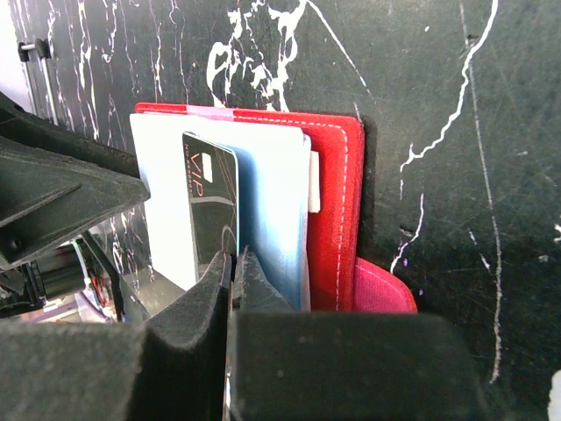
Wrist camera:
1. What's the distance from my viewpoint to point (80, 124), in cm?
35.2 centimeters
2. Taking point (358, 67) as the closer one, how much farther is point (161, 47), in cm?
8.3 centimeters
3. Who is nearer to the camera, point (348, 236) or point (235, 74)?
point (348, 236)
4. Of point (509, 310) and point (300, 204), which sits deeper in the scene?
point (300, 204)
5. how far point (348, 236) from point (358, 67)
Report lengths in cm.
4.7 centimeters
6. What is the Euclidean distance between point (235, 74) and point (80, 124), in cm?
27.5 centimeters
